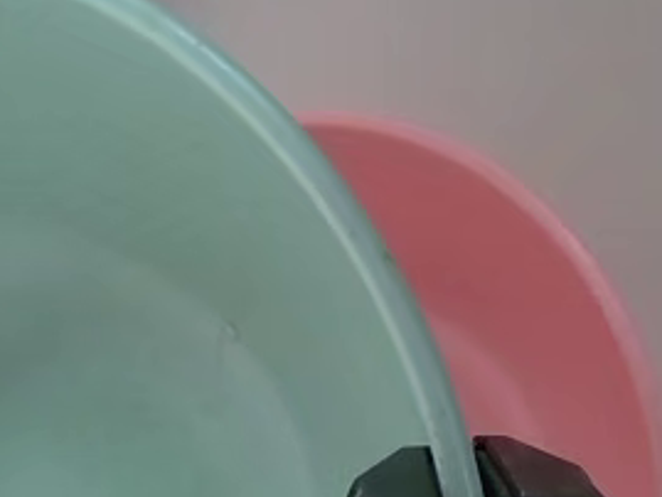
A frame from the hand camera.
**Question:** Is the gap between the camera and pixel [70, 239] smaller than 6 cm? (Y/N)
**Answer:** N

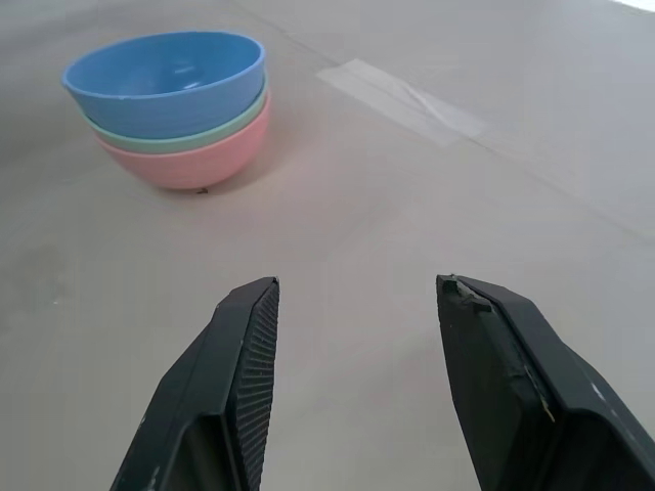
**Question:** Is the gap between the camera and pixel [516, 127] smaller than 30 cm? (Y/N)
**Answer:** N

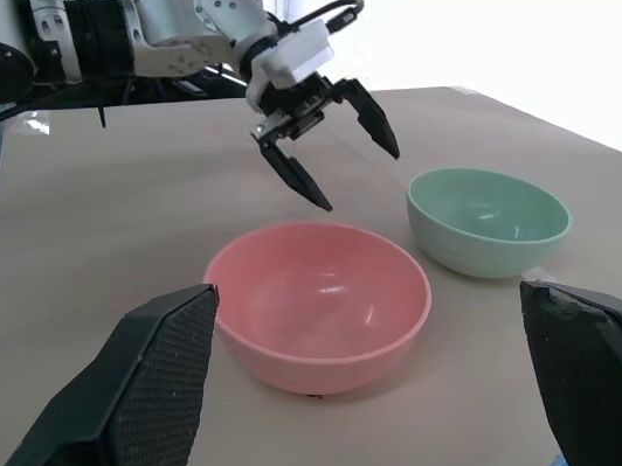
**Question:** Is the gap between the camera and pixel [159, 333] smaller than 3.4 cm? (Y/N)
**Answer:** N

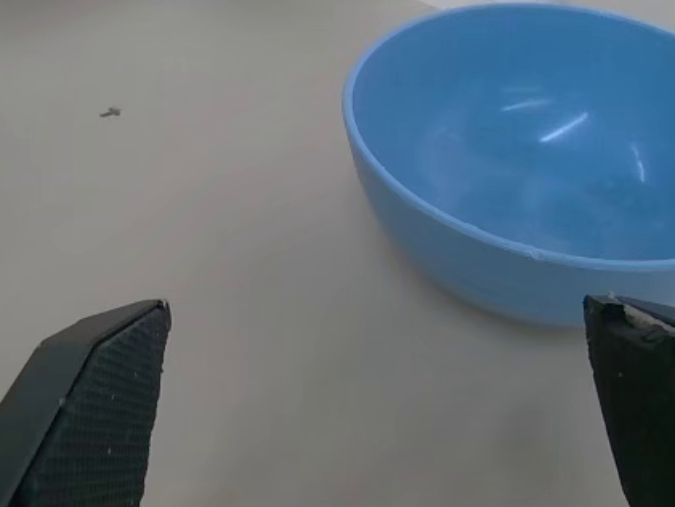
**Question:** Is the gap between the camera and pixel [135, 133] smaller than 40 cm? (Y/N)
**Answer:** Y

